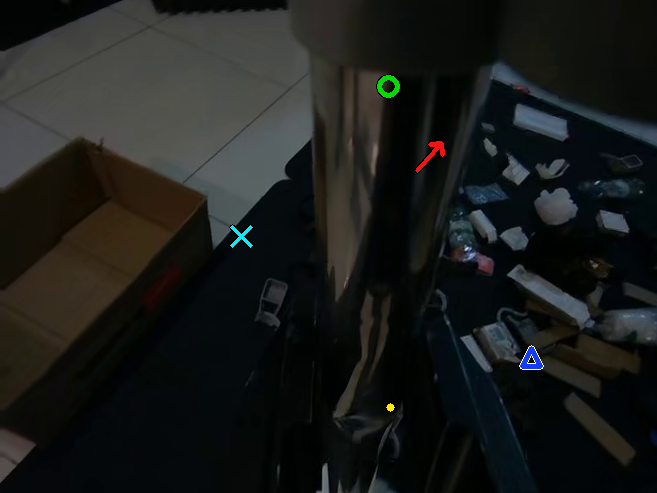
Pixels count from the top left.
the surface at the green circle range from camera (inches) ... 2.3
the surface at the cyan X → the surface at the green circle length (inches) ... 33.9
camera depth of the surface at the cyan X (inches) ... 35.3
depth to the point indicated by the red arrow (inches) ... 2.6
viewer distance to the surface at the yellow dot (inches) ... 3.3
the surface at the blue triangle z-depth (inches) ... 33.5
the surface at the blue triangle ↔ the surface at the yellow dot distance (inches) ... 34.7
